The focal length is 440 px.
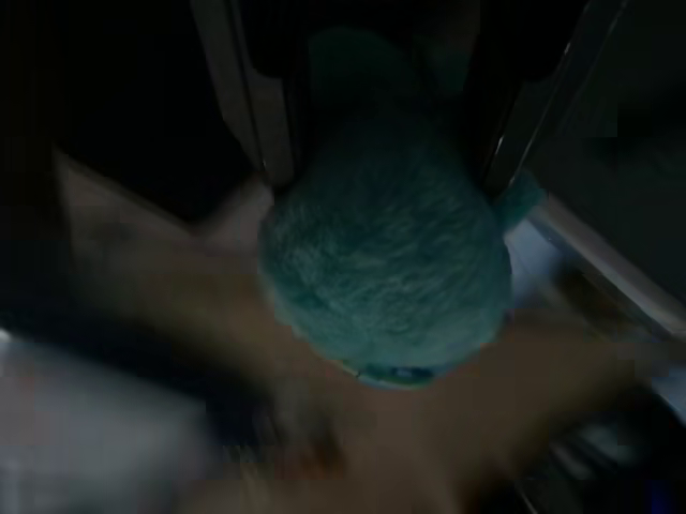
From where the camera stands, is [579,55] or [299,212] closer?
[579,55]

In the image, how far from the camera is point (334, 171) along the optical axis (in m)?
0.085

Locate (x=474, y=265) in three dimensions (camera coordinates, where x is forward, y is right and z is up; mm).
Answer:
(80, 24, -2)

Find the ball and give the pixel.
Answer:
(386,269)

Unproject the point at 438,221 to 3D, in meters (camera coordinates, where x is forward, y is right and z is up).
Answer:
(0.077, 0.017, 0.006)

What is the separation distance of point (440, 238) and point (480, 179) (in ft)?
0.053

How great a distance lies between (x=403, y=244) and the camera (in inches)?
2.99

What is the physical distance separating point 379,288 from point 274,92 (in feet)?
0.121

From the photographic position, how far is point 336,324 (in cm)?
8.7

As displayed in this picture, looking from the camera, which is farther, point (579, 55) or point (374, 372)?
point (374, 372)

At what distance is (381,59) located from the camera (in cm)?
9.8

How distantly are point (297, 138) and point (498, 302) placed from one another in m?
0.051

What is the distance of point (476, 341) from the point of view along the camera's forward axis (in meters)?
0.090

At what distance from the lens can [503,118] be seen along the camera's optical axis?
0.234 ft

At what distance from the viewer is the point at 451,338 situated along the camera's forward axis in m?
0.086

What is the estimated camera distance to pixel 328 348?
9.3cm
